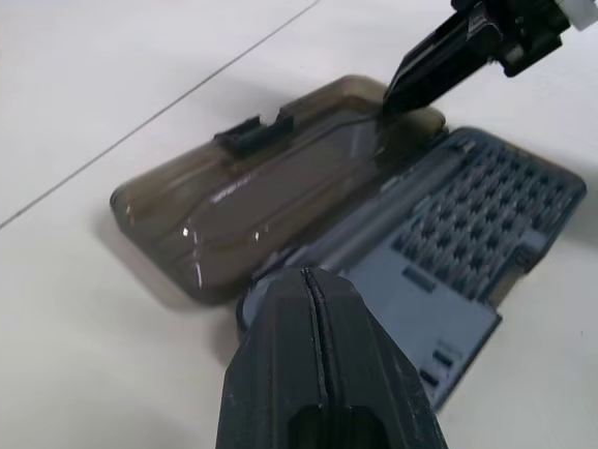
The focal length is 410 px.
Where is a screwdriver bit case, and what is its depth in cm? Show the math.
Position in the image: (430, 216)
Endpoints: (192, 151), (503, 295)
Apparent size = √((503 - 192)² + (295 - 151)²) = 343 px
Actual size ≈ 16.7 cm
Depth = focal length × actual size / apparent size = 410 × 16.7 / 343 = 20.0 cm
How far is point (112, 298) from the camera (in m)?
0.169
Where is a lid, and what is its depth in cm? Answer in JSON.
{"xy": [217, 214], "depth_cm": 19.9}
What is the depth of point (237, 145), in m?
0.223
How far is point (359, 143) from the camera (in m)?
0.243
